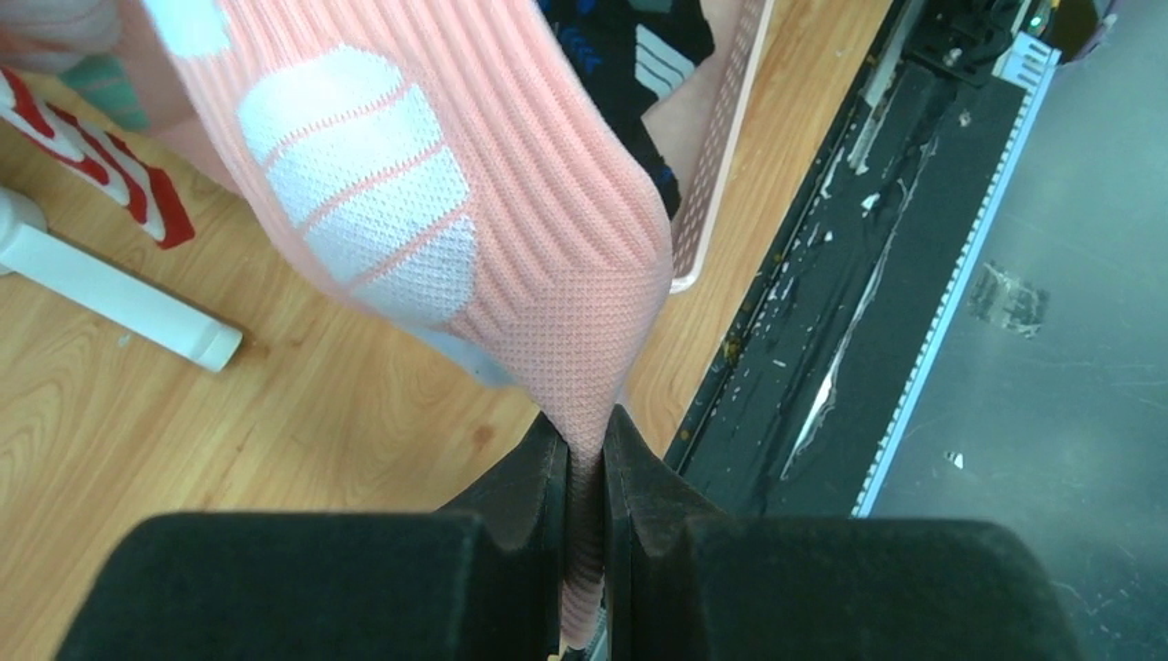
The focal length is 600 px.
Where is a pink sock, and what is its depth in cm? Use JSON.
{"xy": [452, 196], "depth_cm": 10.4}
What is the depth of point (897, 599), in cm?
3.1
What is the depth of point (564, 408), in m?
0.11
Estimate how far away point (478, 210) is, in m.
0.11
